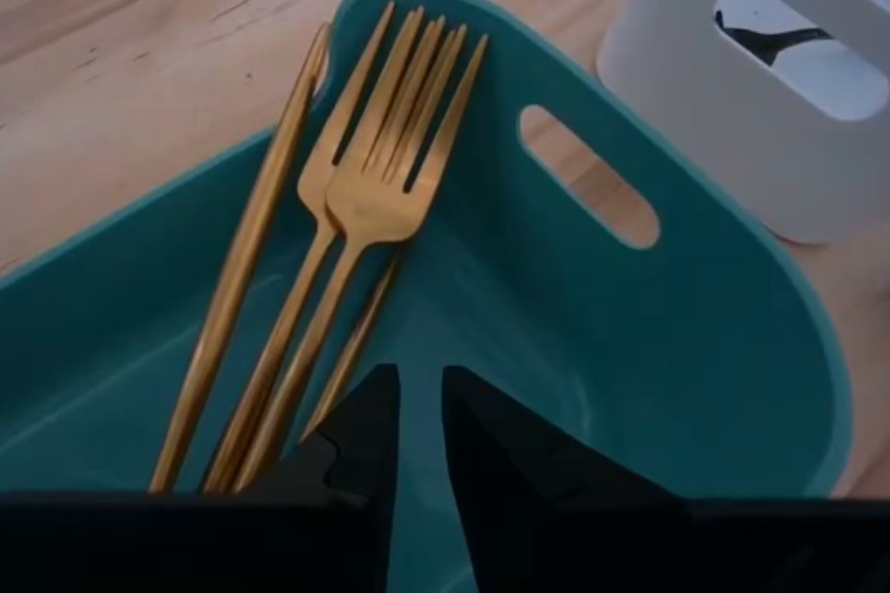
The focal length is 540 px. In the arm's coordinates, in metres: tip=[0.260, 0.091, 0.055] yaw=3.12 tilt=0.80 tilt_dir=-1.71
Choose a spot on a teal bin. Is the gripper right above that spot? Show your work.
Teal bin: pixel (662, 346)
Going straight down, the gripper lands at: (387, 450)
Gap right in the picture ~ 0.063 m
Gap up in the picture ~ 0.016 m
Picture right, in the arm's axes = (cos(yaw), sin(yaw)) = (cos(3.12), sin(3.12)) = (-1.000, 0.022)
Picture up, in the arm's axes = (-sin(yaw), cos(yaw)) = (-0.022, -1.000)
Move = gap right * picture right + gap up * picture up = 0.063 * (-1.000, 0.022) + 0.016 * (-0.022, -1.000) = (-0.063, -0.015) m
Goal = tip + move = (0.260, 0.091) + (-0.063, -0.015) = (0.197, 0.076) m
Length of the move = sqrt((-0.063)**2 + (-0.015)**2) = 0.065 m
Lined up (within 0.02 m)? 0.065 >= 0.02, so no
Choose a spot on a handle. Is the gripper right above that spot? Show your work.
Handle: pixel (222, 469)
Going straight down, the gripper lands at: (387, 450)
Gap right in the picture ~ -0.044 m
Gap up in the picture ~ -0.012 m
Picture right, in the arm's axes = (cos(yaw), sin(yaw)) = (cos(3.12), sin(3.12)) = (-1.000, 0.022)
Picture up, in the arm's axes = (-sin(yaw), cos(yaw)) = (-0.022, -1.000)
Move = gap right * picture right + gap up * picture up = -0.044 * (-1.000, 0.022) + (-0.012) * (-0.022, -1.000) = (0.044, 0.011) m
Goal = tip + move = (0.260, 0.091) + (0.044, 0.011) = (0.304, 0.102) m
Length of the move = sqrt(0.044**2 + 0.011**2) = 0.045 m
Lined up (within 0.02 m)? 0.045 >= 0.02, so no
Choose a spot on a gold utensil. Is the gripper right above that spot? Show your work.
Gold utensil: pixel (251, 230)
Going straight down, the gripper lands at: (387, 450)
Gap right in the picture ~ -0.040 m
Gap up in the picture ~ 0.044 m
Picture right, in the arm's axes = (cos(yaw), sin(yaw)) = (cos(3.12), sin(3.12)) = (-1.000, 0.022)
Picture up, in the arm's axes = (-sin(yaw), cos(yaw)) = (-0.022, -1.000)
Move = gap right * picture right + gap up * picture up = -0.040 * (-1.000, 0.022) + 0.044 * (-0.022, -1.000) = (0.039, -0.045) m
Goal = tip + move = (0.260, 0.091) + (0.039, -0.045) = (0.299, 0.046) m
Length of the move = sqrt(0.039**2 + (-0.045)**2) = 0.060 m
Lined up (within 0.02 m)? 0.060 >= 0.02, so no
